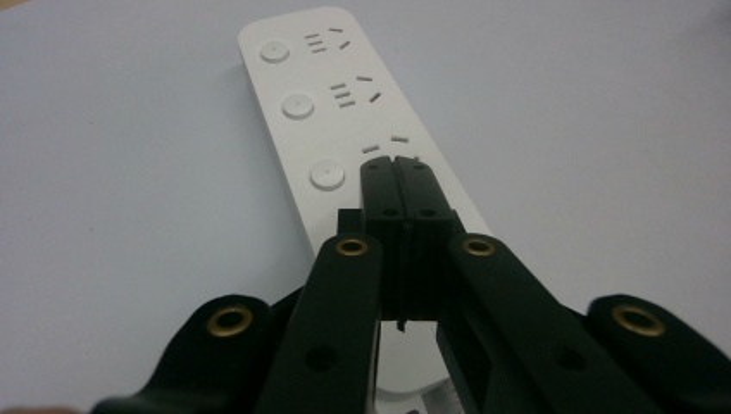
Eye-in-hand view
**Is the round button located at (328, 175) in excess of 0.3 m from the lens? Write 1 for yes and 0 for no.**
0

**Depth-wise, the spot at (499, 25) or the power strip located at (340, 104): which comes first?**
the power strip located at (340, 104)

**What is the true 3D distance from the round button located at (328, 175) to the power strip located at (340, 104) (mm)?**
43 mm

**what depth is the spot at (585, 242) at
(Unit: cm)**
18.2 cm

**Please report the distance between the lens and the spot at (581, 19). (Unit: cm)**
27.4 cm

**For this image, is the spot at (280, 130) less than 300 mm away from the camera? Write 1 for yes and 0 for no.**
1

